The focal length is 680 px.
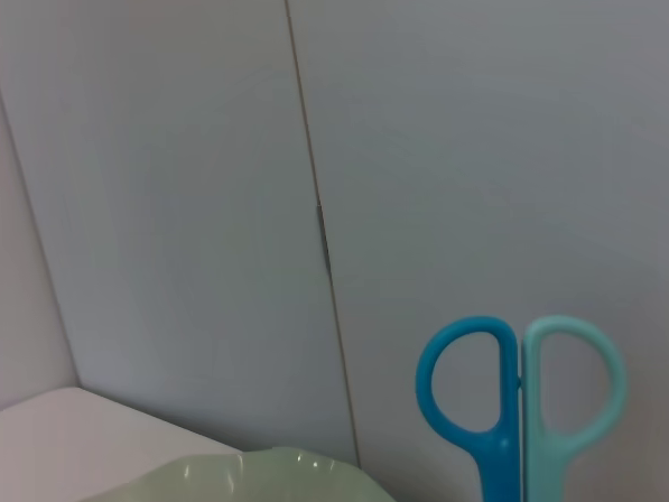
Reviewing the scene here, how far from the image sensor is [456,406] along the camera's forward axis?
1.391 feet

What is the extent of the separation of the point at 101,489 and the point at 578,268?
1.326 ft

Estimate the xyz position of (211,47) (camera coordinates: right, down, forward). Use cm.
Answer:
(-8.8, -14.5, 48.9)

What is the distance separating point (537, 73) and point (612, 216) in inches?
3.19

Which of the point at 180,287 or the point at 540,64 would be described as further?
the point at 180,287

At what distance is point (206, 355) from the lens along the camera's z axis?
0.587 m

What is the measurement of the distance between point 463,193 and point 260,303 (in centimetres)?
20.2

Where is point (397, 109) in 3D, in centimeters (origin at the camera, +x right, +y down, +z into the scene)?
(3.7, -8.4, 40.2)

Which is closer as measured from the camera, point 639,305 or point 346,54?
point 639,305

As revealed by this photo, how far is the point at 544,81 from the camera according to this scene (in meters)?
0.340

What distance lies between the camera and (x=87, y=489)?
0.543m

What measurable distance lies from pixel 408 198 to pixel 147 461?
0.331 m

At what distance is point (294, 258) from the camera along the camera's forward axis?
0.485 m

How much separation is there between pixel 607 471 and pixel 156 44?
1.402 feet

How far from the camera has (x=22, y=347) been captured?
739 millimetres

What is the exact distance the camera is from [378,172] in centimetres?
42.1

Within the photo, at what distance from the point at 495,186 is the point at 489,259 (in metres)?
0.042

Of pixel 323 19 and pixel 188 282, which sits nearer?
pixel 323 19

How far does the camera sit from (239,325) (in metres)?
0.546

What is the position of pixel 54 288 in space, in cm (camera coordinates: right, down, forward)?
(-30.4, 4.1, 75.1)

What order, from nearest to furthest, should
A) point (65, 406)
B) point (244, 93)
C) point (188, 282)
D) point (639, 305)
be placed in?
point (639, 305) < point (244, 93) < point (188, 282) < point (65, 406)

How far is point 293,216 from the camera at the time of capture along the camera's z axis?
1.561 feet

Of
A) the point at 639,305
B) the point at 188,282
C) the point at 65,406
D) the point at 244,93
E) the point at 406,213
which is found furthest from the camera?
the point at 65,406
